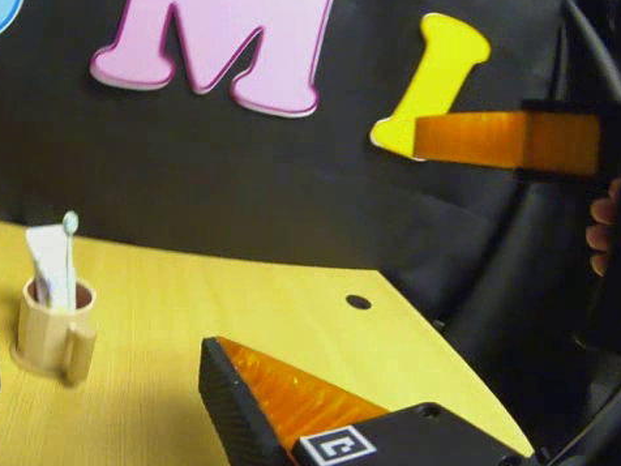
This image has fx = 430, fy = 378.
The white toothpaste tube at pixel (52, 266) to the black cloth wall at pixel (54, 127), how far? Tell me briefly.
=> ~30.3 cm
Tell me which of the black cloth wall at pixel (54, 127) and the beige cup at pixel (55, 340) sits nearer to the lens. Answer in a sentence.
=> It looks like the beige cup is nearer.
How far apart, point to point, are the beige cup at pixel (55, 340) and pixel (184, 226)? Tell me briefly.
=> Roughly 37.1 cm in a straight line.
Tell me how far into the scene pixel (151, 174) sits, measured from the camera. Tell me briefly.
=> Estimated at 61.3 cm.
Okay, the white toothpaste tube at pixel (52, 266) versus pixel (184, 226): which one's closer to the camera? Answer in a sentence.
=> The white toothpaste tube at pixel (52, 266) sits closer.
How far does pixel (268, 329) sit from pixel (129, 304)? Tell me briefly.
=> Close to 21.6 cm.
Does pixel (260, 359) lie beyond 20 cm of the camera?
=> no
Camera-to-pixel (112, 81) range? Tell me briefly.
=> About 49.9 cm.
